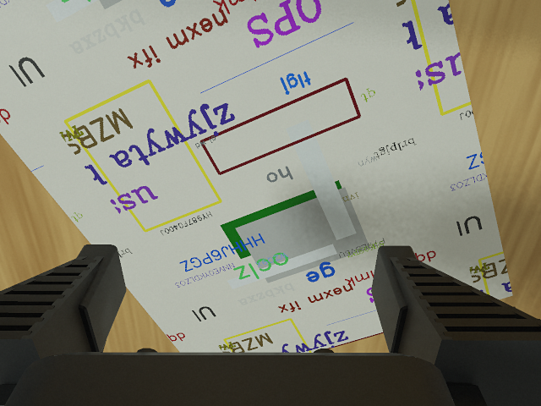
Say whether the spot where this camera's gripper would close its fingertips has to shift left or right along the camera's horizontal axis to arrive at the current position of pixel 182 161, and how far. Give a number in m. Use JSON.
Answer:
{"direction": "left", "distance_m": 0.037}

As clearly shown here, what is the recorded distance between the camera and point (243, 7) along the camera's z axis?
17.8cm

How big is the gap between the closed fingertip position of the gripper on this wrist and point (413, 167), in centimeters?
11.8

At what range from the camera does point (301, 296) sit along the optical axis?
261 millimetres

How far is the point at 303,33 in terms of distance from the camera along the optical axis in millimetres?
183

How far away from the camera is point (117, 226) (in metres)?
0.236

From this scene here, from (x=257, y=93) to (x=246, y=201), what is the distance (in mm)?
58

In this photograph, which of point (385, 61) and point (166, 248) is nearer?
point (385, 61)

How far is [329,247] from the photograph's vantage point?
0.793ft

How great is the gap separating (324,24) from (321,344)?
0.197 meters

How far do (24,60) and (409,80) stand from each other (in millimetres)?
171

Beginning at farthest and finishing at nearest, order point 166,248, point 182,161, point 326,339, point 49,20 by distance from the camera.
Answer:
1. point 326,339
2. point 166,248
3. point 182,161
4. point 49,20

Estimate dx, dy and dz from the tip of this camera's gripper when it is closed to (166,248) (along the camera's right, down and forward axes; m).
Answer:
(-0.052, 0.004, 0.106)

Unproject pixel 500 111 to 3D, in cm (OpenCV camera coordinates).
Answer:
(10.7, -4.3, 20.0)

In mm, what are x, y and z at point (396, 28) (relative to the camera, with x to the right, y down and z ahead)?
(53, -74, 182)

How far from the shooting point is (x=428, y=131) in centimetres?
20.6

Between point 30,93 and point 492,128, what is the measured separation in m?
0.217

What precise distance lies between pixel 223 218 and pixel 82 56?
0.336 ft

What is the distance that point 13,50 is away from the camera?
18.8 cm

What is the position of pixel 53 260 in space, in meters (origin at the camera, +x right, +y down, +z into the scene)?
(-0.125, 0.033, 0.249)

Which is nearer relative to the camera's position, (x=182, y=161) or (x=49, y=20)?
(x=49, y=20)

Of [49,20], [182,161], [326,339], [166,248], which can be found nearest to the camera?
[49,20]

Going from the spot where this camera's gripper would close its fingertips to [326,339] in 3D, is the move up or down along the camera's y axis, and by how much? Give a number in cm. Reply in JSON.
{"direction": "down", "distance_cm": 6.8}

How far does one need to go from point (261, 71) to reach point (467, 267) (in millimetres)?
162

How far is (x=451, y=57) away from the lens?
0.616ft

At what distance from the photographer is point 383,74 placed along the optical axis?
0.630 ft

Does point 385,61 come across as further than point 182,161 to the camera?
No
